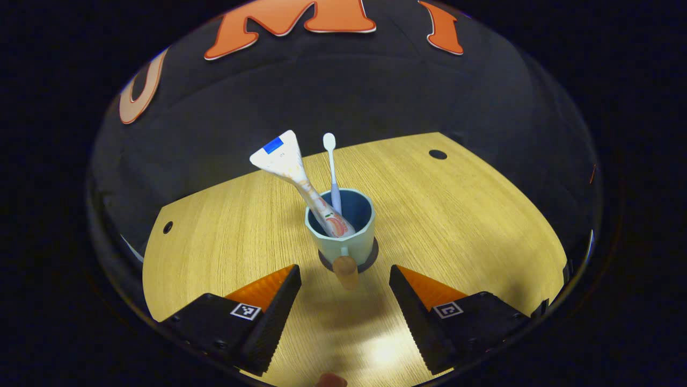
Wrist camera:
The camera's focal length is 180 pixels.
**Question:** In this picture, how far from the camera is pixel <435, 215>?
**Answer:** 29.9 centimetres

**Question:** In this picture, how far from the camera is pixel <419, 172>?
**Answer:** 38.9 centimetres

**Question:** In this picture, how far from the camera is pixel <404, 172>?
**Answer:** 39.3 centimetres

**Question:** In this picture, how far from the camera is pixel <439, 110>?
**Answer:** 43.9 centimetres

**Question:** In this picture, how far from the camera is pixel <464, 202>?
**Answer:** 31.0 centimetres

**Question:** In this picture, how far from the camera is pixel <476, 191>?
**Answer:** 32.5 centimetres

